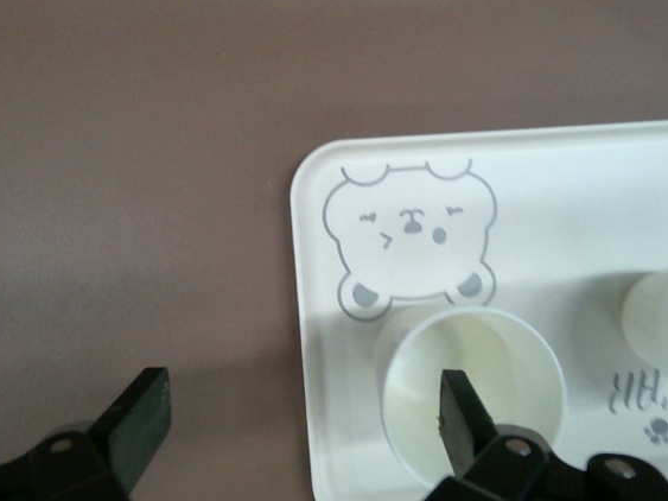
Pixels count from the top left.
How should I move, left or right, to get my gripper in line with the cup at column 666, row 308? right
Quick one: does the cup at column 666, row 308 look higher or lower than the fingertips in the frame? higher
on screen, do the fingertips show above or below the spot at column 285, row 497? above
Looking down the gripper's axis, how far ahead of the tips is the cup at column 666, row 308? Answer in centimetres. 7.8 cm
